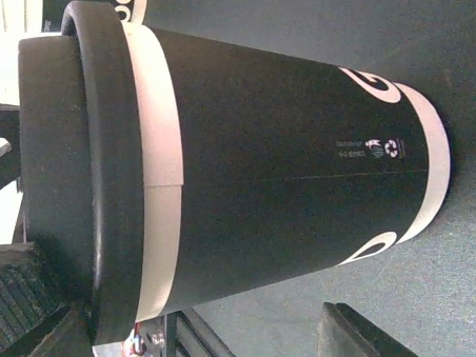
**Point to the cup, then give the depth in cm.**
<282, 170>, 9 cm

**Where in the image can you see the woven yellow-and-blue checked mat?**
Not in the image

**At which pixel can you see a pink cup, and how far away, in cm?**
Not found

